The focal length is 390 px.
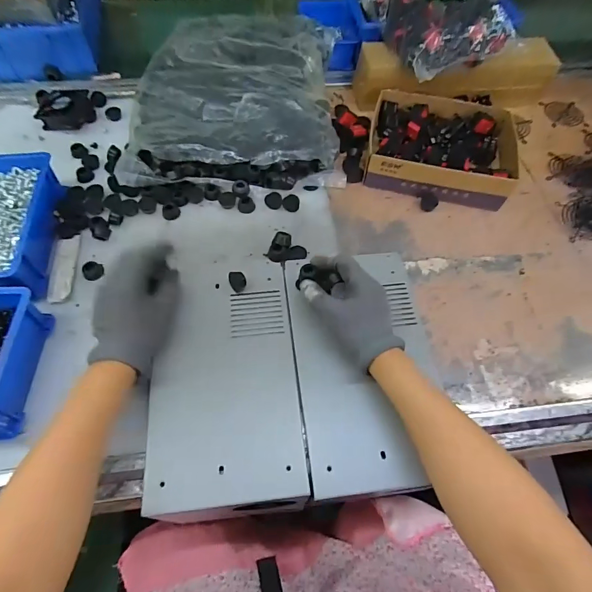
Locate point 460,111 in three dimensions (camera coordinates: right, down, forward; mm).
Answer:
(250, -279, 591)

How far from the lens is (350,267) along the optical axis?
1.358ft

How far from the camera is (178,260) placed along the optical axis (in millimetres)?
511

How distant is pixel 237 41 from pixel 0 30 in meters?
0.384

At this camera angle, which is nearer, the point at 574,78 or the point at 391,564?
the point at 391,564

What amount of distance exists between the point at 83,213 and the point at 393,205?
438 mm

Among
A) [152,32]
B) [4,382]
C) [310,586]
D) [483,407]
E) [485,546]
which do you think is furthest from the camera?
[152,32]

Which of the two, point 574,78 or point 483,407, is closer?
point 483,407

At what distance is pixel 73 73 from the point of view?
0.687m

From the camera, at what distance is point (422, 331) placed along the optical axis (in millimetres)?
457

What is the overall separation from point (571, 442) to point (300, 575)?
37.6cm

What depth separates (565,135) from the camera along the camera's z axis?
0.635 metres

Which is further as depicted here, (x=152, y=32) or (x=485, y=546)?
(x=152, y=32)

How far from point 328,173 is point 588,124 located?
462 millimetres

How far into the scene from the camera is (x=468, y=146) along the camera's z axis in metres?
0.591

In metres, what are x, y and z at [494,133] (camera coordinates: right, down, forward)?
(0.311, -0.255, 0.611)

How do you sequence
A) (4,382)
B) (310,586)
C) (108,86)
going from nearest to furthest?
(4,382) → (310,586) → (108,86)

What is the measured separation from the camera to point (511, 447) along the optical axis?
1.337 feet

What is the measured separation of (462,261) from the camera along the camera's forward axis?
1.725 ft

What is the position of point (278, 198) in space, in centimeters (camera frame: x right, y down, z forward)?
(-2.5, -13.6, 54.8)

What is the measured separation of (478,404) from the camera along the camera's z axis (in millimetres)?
431

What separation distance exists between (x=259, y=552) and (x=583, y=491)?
634 millimetres

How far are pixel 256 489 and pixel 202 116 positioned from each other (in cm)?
51.1
